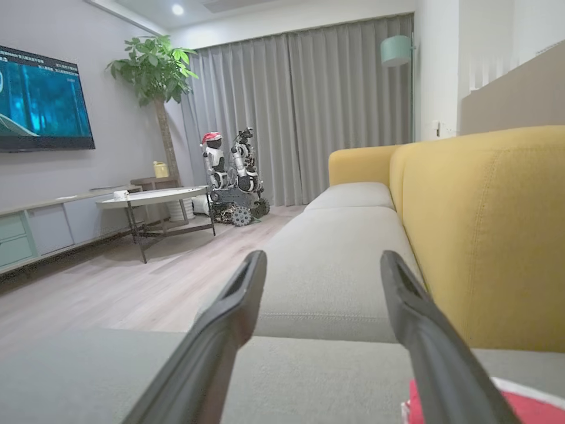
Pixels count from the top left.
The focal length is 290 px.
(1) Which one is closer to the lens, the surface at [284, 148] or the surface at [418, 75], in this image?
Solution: The surface at [418, 75]
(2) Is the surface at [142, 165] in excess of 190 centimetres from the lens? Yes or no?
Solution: Yes
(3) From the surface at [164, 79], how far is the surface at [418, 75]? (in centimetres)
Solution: About 258 centimetres
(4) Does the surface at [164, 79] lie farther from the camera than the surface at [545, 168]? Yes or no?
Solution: Yes
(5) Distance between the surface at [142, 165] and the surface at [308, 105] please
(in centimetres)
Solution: About 200 centimetres
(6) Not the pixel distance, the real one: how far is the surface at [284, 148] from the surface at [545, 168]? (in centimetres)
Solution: About 350 centimetres
